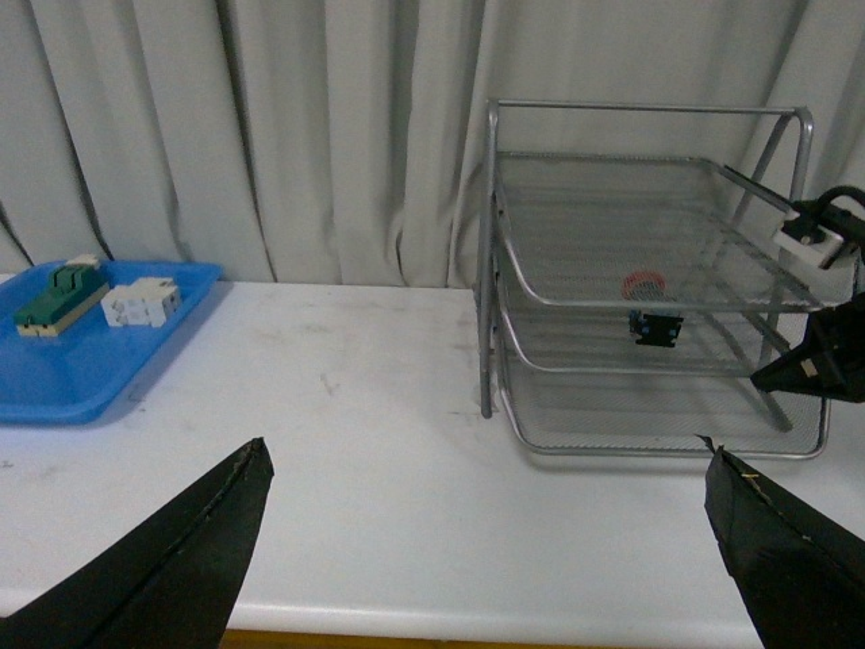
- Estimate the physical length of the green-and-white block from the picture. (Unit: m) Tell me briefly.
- Around 0.125 meters, longest side.
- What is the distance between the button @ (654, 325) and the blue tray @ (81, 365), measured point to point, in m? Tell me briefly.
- Estimated: 0.597 meters.
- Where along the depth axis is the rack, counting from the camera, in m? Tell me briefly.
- I'd estimate 0.664 meters.
